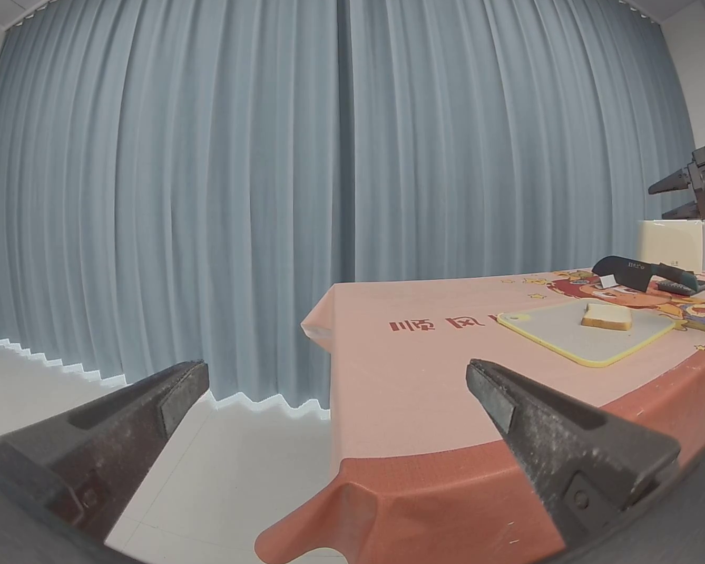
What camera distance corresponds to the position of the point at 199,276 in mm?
1179

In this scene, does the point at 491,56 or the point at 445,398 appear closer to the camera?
the point at 445,398

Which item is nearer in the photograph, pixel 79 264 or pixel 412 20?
pixel 412 20

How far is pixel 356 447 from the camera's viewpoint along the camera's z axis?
0.605 feet

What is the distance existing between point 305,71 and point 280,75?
122 millimetres

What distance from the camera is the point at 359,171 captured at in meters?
1.10

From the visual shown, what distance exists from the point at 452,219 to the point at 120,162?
66.05 inches

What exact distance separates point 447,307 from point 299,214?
830 millimetres

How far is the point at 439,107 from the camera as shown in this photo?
1079 millimetres

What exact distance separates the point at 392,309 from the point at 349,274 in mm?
727

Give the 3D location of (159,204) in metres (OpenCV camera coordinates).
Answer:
(-0.921, -0.340, 1.088)

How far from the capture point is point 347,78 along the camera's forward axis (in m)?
1.04

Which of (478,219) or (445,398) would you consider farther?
(478,219)

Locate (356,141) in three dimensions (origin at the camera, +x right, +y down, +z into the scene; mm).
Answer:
(27, -592, 1066)

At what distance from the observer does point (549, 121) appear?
1153 millimetres

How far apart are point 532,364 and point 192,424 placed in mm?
1442

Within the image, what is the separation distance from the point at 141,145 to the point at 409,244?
1.40 meters

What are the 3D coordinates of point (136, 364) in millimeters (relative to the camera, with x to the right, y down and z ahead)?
(-1162, 505, 1247)

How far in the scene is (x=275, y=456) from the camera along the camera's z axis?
107.7 centimetres

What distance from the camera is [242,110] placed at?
40.35 inches

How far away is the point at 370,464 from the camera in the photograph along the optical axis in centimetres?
16.8
